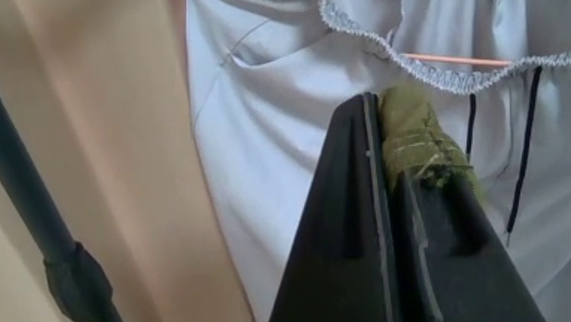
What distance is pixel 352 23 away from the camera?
0.369m

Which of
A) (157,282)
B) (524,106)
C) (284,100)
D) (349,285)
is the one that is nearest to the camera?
(349,285)

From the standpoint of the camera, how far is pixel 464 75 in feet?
1.161

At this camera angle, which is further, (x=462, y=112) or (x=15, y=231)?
(x=15, y=231)

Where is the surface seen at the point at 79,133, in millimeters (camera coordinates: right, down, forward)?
(-220, -31, 554)

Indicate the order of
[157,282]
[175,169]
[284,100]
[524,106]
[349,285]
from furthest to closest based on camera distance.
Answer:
1. [157,282]
2. [175,169]
3. [284,100]
4. [524,106]
5. [349,285]

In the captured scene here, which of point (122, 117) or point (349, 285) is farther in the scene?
point (122, 117)

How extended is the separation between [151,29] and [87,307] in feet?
0.798

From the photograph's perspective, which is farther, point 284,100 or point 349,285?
point 284,100

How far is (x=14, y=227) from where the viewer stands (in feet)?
1.640

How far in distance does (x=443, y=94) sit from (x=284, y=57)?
139 mm

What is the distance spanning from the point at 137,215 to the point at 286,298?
0.583m

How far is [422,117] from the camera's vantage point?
0.364 feet

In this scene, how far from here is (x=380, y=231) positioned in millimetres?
87

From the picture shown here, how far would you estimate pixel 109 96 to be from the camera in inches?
20.40

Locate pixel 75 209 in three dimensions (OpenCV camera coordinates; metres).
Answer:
(-0.232, 0.053, 0.578)

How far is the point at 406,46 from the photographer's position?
15.42 inches

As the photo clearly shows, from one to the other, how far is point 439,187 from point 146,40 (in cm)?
42.0

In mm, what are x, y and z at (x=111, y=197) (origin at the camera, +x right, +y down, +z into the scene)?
(-206, 42, 613)

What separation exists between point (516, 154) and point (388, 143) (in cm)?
31.2

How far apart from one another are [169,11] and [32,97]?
0.165m

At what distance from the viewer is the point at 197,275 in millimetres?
698

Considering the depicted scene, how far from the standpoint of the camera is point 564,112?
347mm
